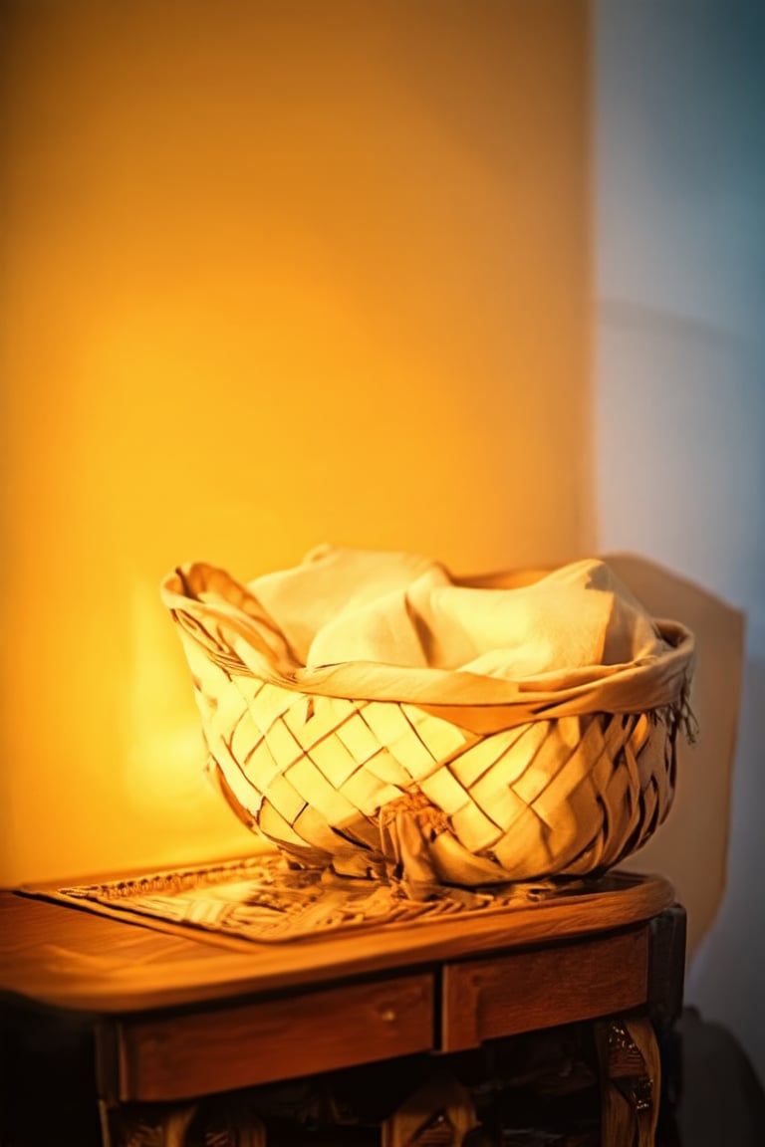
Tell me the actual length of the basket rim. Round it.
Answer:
I make the basket rim about 1 ft.
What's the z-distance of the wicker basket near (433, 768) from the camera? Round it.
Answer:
I'd estimate 4 ft.
